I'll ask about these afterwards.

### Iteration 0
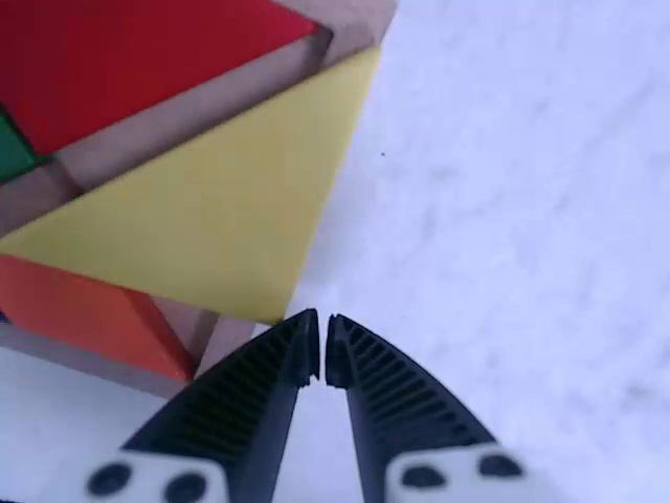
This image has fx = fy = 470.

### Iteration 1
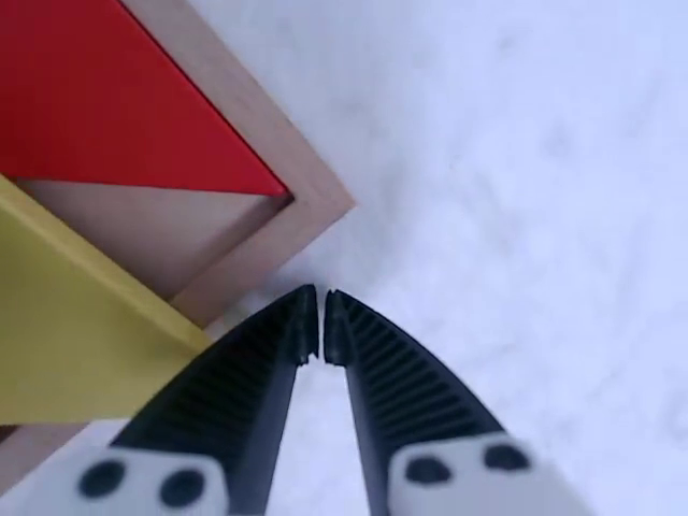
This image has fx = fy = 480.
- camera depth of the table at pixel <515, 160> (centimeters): 13.3
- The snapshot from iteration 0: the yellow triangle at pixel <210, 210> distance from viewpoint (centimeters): 11.5
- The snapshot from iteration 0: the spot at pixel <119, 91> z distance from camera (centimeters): 10.5
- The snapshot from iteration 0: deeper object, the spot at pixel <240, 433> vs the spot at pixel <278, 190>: spot at pixel <278, 190>
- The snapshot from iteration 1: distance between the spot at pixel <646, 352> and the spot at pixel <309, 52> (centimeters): 13.1
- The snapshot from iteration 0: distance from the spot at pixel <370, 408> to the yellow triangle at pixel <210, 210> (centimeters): 6.0
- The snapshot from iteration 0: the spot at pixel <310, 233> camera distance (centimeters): 11.8
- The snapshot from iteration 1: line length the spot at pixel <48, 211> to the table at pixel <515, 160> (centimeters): 12.4
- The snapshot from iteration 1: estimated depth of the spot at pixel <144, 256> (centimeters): 13.1
